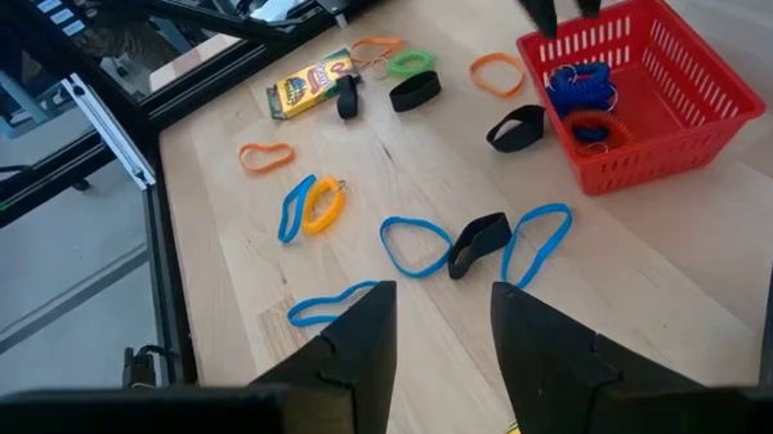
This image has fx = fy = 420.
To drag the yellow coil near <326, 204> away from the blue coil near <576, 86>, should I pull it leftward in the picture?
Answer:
yes
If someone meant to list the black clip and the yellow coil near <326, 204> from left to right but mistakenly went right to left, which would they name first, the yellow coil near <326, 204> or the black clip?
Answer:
the black clip
